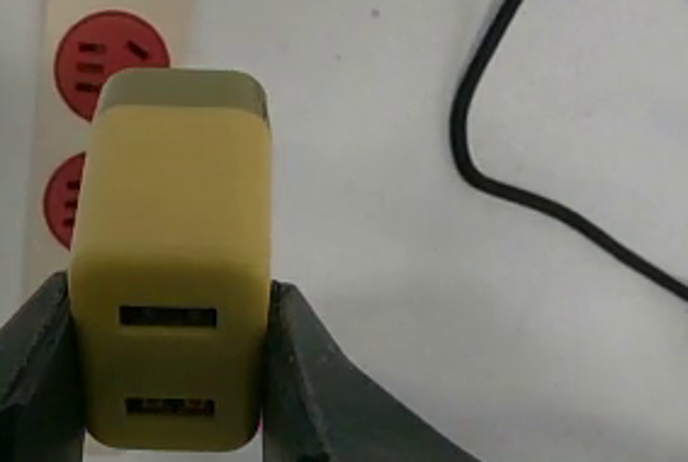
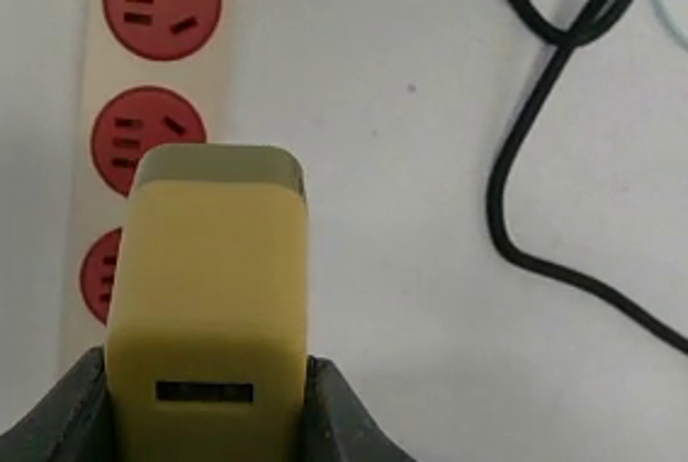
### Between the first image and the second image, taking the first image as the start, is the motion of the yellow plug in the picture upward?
no

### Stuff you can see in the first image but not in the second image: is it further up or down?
down

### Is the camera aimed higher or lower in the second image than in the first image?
higher

